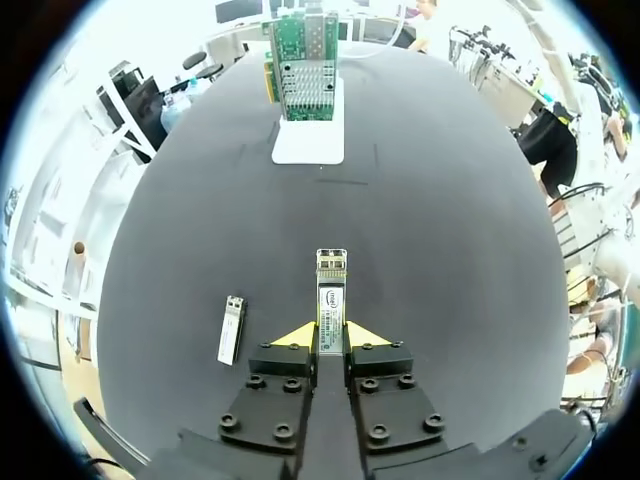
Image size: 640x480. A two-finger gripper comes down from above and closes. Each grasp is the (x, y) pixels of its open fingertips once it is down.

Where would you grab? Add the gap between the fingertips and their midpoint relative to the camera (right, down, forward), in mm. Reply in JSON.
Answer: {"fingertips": [[206, 314], [263, 339]], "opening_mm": 56, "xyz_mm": [-80, 68, 151]}

